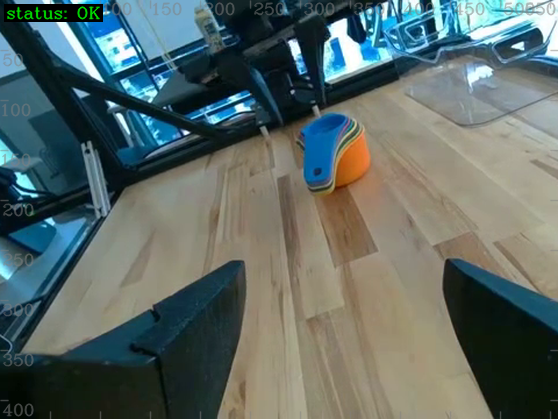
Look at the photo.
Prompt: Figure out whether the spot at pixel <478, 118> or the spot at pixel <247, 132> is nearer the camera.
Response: spot at pixel <478, 118>

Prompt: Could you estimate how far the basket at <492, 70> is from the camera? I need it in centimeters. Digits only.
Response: 43.5

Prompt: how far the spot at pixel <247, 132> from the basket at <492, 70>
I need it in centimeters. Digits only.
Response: 45.5

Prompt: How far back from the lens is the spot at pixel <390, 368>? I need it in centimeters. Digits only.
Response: 24.7

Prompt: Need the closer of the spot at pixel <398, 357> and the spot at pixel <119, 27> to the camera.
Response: spot at pixel <398, 357>

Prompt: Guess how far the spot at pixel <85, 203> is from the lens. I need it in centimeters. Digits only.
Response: 80.9

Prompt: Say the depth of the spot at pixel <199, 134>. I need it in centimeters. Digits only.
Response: 74.9

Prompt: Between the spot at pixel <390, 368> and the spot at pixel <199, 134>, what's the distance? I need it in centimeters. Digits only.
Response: 60.6

